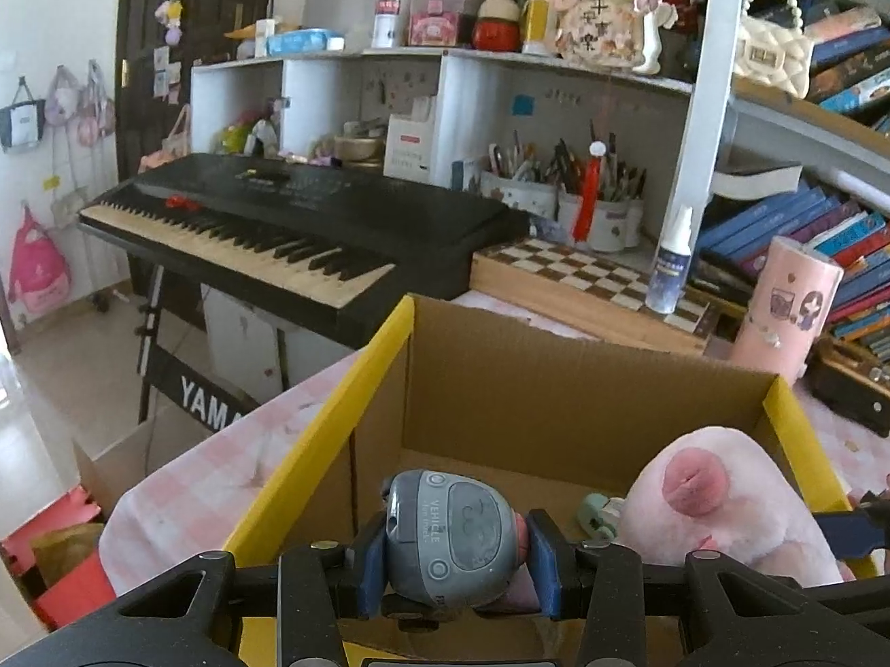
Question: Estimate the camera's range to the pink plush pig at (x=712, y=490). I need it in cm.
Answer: about 14.5 centimetres

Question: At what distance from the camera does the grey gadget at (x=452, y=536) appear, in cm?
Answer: about 12.3 centimetres

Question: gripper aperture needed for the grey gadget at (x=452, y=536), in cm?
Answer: about 3.3 centimetres

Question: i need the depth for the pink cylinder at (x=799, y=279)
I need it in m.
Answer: about 0.409 metres

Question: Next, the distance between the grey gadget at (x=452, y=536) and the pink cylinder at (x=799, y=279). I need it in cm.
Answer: about 46.2 centimetres

